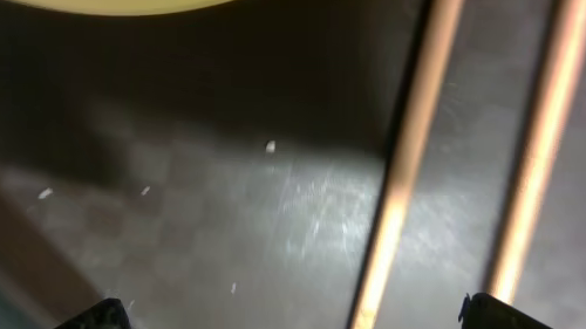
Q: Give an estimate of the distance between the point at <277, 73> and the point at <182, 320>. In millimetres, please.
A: Close to 103 millimetres.
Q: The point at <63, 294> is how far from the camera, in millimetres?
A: Roughly 142 millimetres.
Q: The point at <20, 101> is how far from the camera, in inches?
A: 4.6 inches, roughly.
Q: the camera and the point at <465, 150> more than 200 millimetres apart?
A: No
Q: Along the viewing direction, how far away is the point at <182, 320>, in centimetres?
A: The camera is 14.8 centimetres from the point at <182, 320>.
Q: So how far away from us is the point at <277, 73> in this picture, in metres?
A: That's 0.114 metres.
